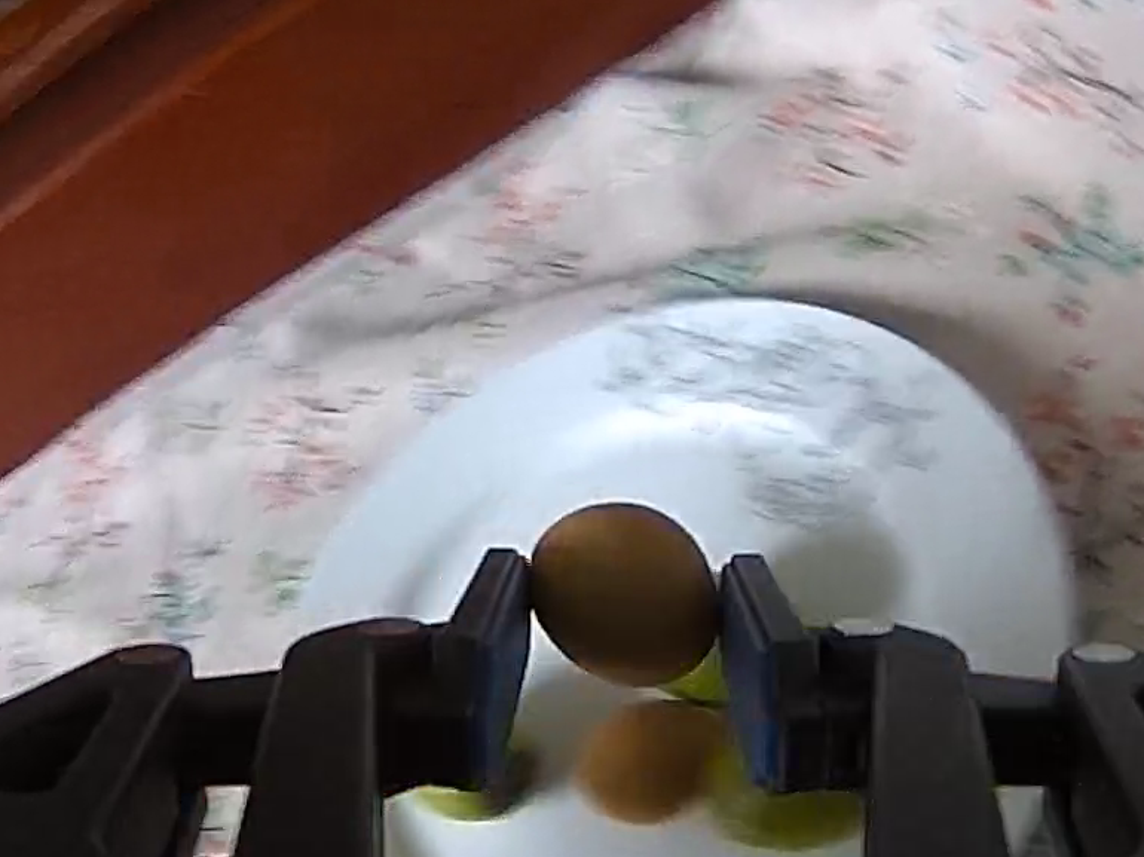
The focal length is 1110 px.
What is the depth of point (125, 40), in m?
0.328
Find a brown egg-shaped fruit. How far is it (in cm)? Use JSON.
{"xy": [620, 577], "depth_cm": 13.7}
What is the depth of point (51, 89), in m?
0.329
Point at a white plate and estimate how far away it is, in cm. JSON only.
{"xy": [794, 435], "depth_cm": 27.0}
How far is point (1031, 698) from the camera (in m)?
0.089
